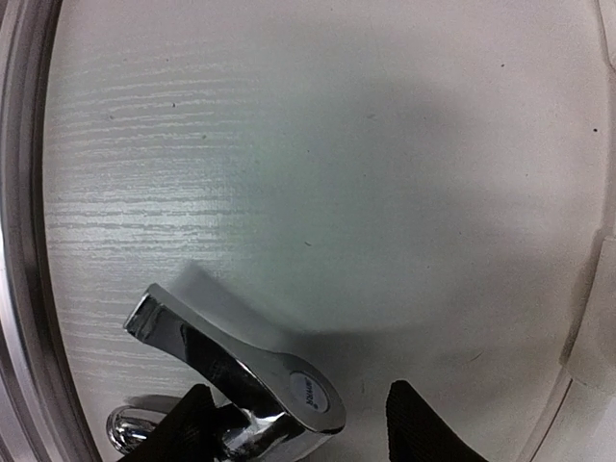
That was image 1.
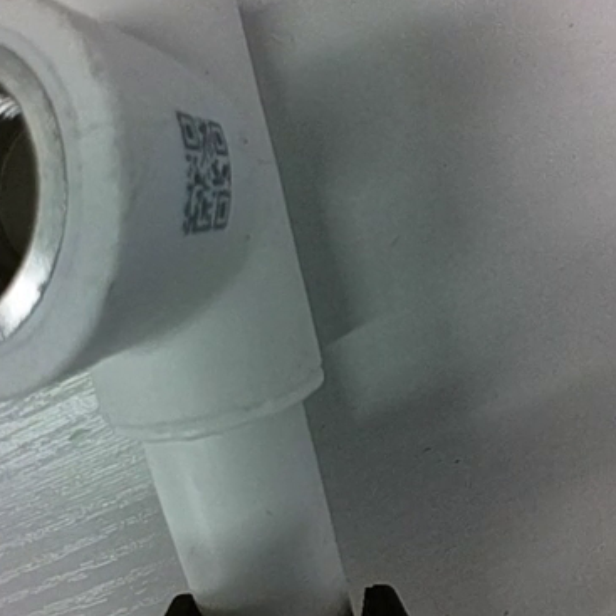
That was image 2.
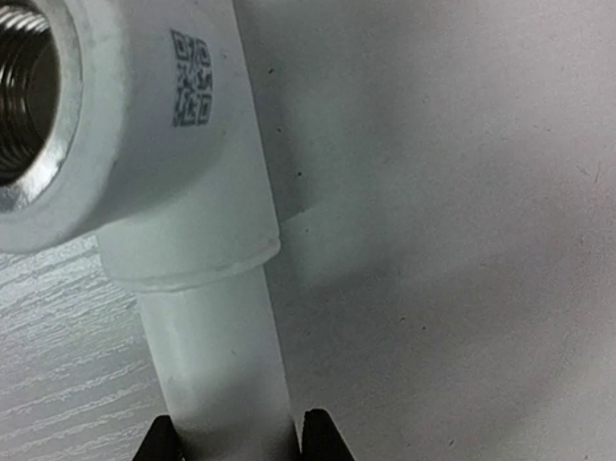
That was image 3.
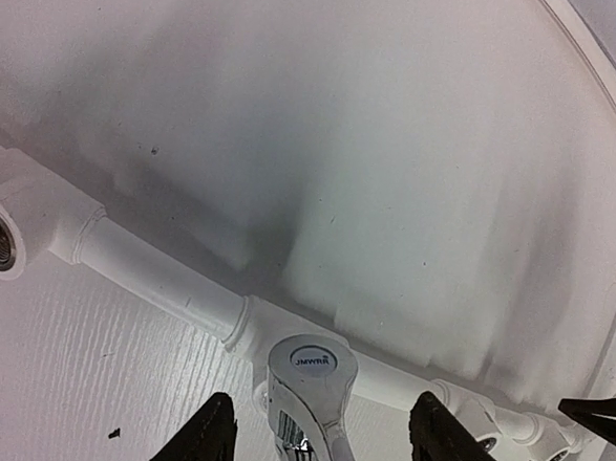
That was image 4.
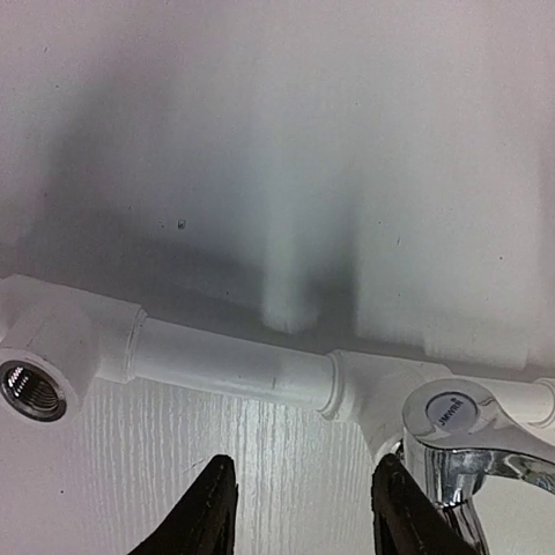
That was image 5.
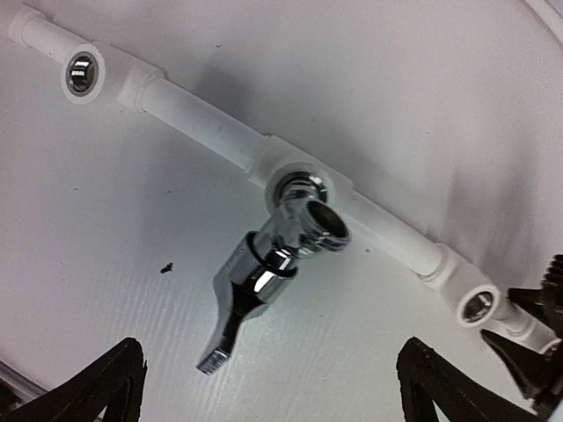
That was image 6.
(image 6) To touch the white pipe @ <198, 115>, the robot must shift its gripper 4.8 centimetres to the left, 6.2 centimetres up and 12.0 centimetres forward.
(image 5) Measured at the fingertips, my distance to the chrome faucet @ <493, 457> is 4.9 centimetres.
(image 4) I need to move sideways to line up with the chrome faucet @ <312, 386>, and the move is 0.5 centimetres to the left.
